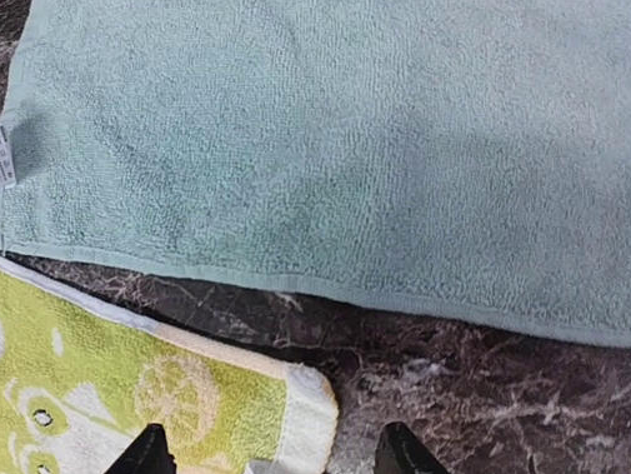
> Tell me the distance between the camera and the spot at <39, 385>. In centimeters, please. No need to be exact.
~17cm
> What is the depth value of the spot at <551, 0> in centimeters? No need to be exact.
~14cm
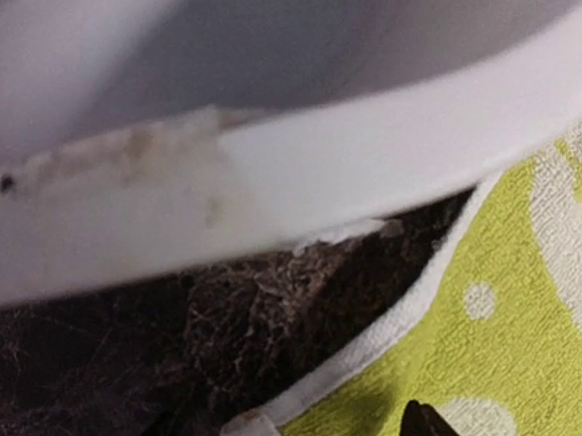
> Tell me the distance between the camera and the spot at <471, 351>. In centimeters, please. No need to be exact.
~11cm
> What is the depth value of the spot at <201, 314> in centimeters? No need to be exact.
~11cm
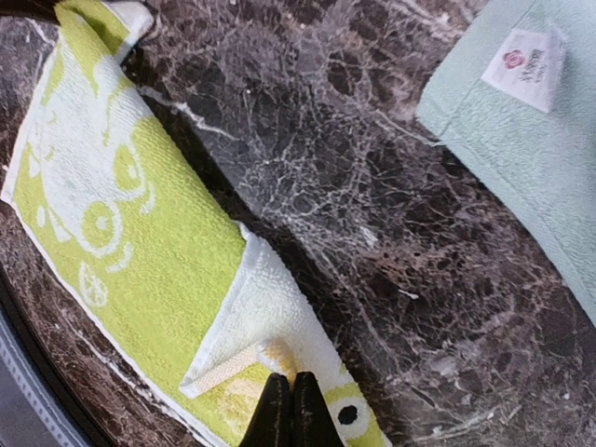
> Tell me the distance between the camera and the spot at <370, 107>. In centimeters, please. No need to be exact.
~12cm
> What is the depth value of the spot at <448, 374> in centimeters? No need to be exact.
~12cm
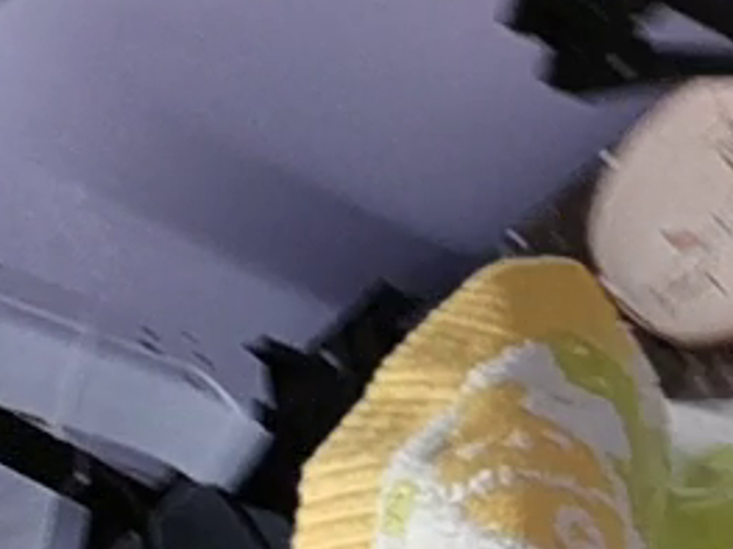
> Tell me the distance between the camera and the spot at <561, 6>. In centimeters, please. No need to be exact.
~32cm
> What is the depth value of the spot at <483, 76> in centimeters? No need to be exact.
~65cm
